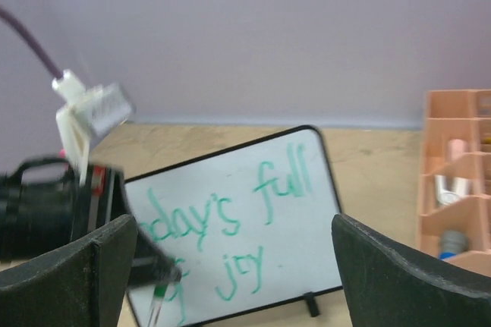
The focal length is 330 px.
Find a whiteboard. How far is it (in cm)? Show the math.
Position in the image: (237, 209)
Opposite edges: (217, 151), (258, 308)
Apparent size = √((258 − 217)² + (308 − 151)²) = 162 px
Real size ≈ 20.7 cm
Depth = focal length × real size ÷ apparent size = 330 × 20.7 ÷ 162 = 42.2 cm
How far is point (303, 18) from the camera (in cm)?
58.6
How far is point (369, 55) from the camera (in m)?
0.59
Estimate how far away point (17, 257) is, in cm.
21.8
